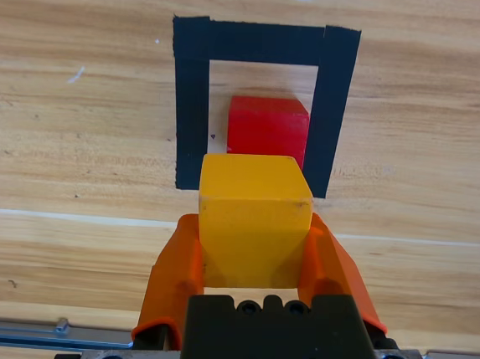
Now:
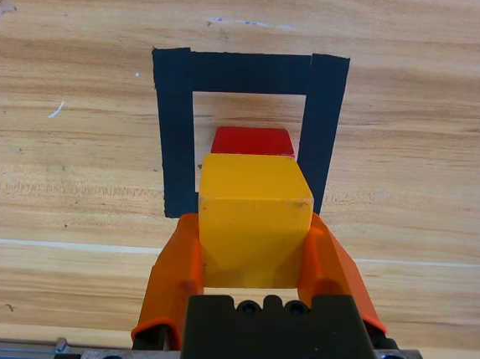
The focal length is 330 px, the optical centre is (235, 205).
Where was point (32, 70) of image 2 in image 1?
[54, 35]
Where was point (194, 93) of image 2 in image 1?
[211, 61]
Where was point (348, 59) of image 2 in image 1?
[359, 32]
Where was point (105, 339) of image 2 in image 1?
[108, 319]
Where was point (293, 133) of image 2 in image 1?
[305, 104]
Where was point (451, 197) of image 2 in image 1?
[454, 172]
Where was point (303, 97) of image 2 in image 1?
[316, 68]
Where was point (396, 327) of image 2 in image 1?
[398, 309]
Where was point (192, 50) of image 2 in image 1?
[211, 19]
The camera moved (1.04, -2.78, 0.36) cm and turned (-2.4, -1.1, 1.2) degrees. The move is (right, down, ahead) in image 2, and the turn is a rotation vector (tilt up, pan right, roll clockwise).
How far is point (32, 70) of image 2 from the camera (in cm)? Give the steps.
Match in image 1: (54, 35)
Lens distortion: small
Without the rotation = (54, 35) rotated by (2.4, 1.1, -1.2) degrees = (55, 23)
Shift in y = 23 - 70 = -47 px
Pixels from centre = 23 - 205 = -182 px
Depth = (focal length * move down - pixels from centre * move ahead) / shift = (330 * (-2.78) - (-182) * 0.36) / (-47) = (-917.4 - (-65.52)) / (-47) = -851.88 / (-47) = 18.1 cm
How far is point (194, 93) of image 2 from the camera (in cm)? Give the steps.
Match in image 1: (211, 61)
Lens distortion: small
Without the rotation = (211, 61) rotated by (2.4, 1.1, -1.2) degrees = (214, 45)
Shift in y = 45 - 93 = -48 px
Pixels from centre = 45 - 205 = -160 px
Depth = (focal length * move down - pixels from centre * move ahead) / shift = (330 * (-2.78) - (-160) * 0.36) / (-48) = (-917.4 - (-57.6)) / (-48) = -859.8 / (-48) = 17.9 cm
